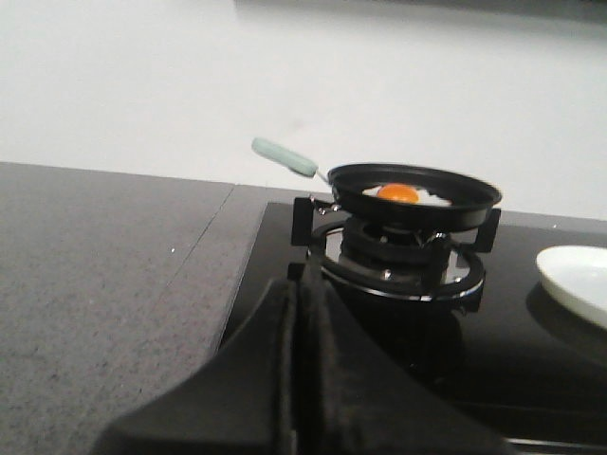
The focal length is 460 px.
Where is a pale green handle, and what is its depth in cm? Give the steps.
Location: (270, 151)
Edges: (252, 142), (316, 171)
Size in the image = sqrt((316 - 252)^2 + (171 - 142)^2) = 70 px
Real size ≈ 6.4 cm
Distance from the camera = focal length * real size / size in the image = 460 * 6.4 / 70 = 42.1 cm
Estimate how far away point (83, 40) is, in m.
0.677
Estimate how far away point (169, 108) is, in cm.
71.0
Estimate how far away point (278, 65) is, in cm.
68.8
